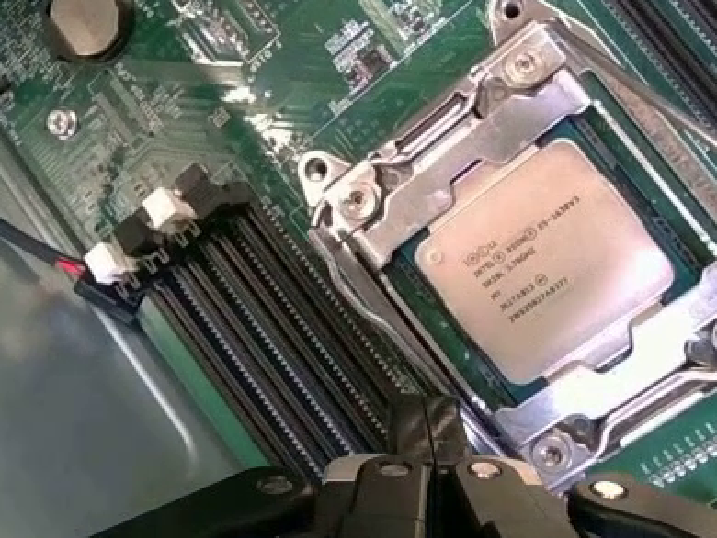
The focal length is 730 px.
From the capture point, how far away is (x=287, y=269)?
0.570 feet

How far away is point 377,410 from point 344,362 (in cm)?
1.4

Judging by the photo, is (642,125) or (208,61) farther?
(208,61)

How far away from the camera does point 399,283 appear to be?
0.537 feet

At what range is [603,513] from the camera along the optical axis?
9.8 cm

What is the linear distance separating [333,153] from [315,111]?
0.035ft

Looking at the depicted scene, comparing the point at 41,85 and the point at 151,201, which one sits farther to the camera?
the point at 41,85

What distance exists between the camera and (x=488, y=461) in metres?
0.117

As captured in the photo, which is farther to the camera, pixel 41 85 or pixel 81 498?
pixel 41 85

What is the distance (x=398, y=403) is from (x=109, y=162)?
98mm

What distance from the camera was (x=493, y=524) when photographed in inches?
3.68

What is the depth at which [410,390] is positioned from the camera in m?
0.170

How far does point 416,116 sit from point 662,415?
0.268ft

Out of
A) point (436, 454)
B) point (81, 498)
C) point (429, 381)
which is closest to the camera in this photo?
point (436, 454)

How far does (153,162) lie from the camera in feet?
0.593

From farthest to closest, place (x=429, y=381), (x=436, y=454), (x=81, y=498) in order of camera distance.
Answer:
1. (x=429, y=381)
2. (x=81, y=498)
3. (x=436, y=454)

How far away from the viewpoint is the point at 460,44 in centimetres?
15.6

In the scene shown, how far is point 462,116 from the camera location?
0.502 ft

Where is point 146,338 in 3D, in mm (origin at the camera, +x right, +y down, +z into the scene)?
(-54, 18, 185)

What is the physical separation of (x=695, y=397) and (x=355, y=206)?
82 mm

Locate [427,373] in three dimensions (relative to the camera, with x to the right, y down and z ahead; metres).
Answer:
(0.016, 0.024, 0.167)

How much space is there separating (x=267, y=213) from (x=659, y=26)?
0.096 m

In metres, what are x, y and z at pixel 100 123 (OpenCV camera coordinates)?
(-0.066, -0.037, 0.183)
